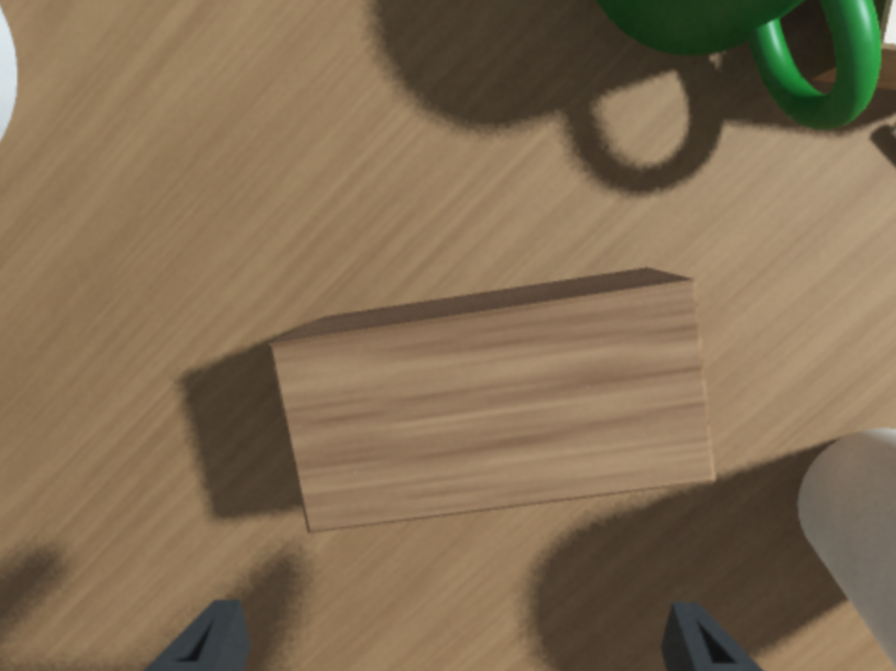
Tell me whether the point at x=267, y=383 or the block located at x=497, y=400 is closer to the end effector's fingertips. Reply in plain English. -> The block located at x=497, y=400, it's closer.
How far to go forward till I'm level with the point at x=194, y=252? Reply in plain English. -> Around 156 mm forward.
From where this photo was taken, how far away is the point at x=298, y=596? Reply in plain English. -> Maybe 285 mm.
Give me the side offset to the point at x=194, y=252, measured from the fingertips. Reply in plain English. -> 100 mm left, more or less.
